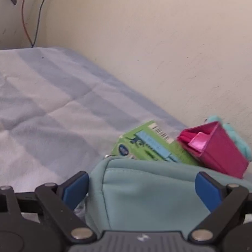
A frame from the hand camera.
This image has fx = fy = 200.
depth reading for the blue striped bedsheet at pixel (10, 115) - 189 mm
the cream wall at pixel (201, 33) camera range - 326 mm
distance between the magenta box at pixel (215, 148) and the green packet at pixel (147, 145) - 80 mm
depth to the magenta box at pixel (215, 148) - 215 mm
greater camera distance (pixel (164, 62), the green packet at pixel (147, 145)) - Pixel (164, 62)
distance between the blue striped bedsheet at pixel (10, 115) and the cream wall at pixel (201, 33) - 331 mm
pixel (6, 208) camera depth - 78 mm
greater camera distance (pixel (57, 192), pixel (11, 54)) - Pixel (11, 54)
